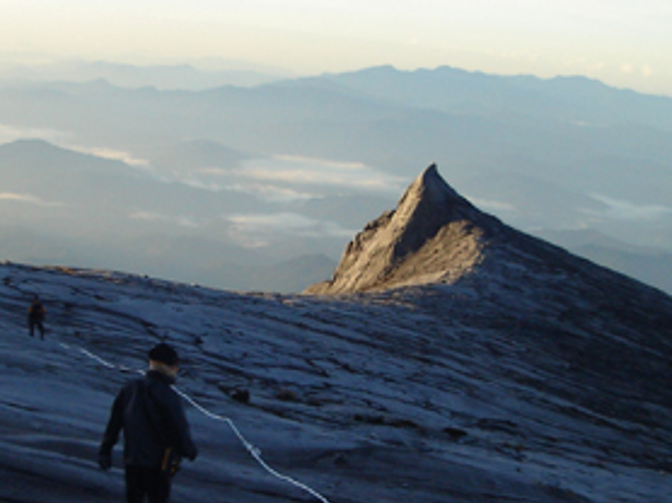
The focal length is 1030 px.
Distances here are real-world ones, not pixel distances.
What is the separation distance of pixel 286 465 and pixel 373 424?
486 cm

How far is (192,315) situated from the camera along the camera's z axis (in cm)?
2992

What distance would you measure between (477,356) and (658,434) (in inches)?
235

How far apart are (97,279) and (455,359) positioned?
12.0m

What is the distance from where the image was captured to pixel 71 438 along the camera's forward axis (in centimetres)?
1458

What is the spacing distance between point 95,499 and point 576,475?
11541 millimetres

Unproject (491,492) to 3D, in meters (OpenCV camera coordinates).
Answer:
(2.61, 4.04, 17.29)

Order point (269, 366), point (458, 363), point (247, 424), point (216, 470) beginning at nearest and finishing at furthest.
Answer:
point (216, 470)
point (247, 424)
point (269, 366)
point (458, 363)

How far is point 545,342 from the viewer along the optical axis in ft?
125

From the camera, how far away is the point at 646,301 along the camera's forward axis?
48.2 m

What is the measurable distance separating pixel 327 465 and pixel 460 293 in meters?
25.5

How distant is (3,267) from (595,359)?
69.0 ft

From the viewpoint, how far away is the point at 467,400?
27.0 metres

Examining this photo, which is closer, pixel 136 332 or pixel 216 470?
pixel 216 470

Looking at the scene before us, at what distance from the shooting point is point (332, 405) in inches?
888

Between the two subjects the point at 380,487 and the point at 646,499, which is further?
the point at 646,499

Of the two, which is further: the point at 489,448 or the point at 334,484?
the point at 489,448

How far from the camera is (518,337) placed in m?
37.9

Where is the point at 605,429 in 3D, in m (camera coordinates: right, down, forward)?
(7.40, 4.91, 28.62)

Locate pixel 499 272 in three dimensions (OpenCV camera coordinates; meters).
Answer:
(7.14, 0.94, 45.75)

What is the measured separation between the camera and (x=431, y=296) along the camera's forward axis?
40.7 m

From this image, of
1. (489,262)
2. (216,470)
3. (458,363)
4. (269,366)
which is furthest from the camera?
(489,262)

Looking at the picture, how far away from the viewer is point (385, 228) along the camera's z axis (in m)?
56.2
